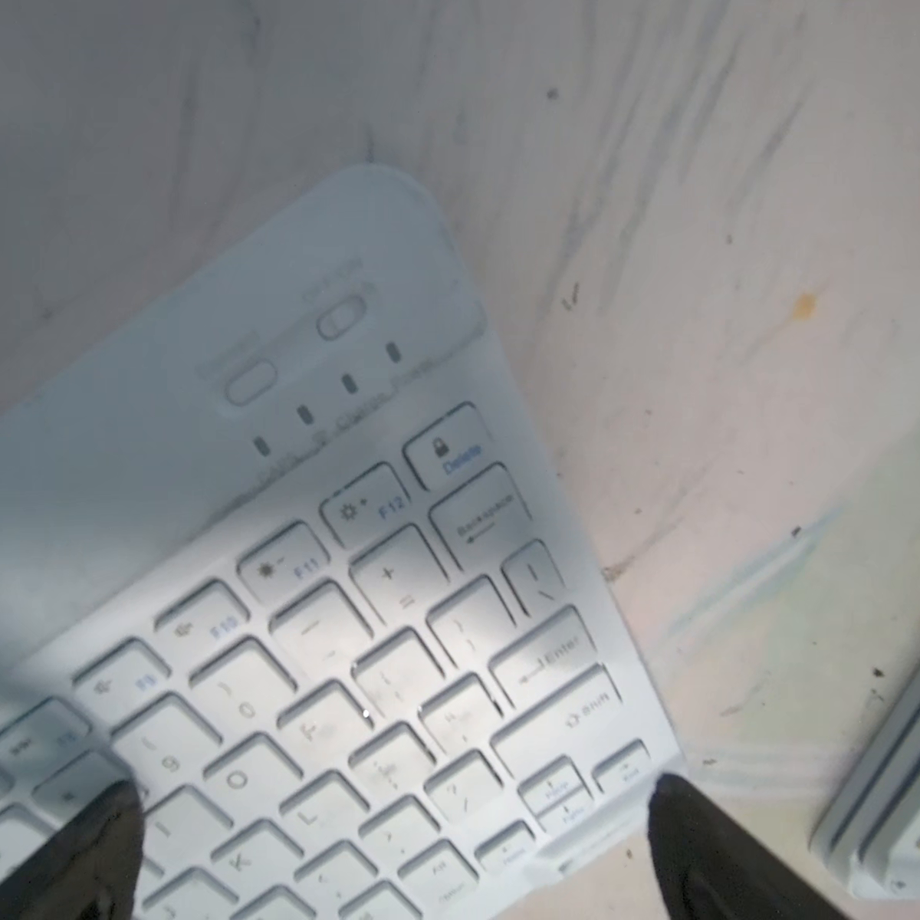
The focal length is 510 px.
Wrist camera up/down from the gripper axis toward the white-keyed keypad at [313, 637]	Up
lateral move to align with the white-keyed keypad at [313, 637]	16mm left
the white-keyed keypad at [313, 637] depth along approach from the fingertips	11mm
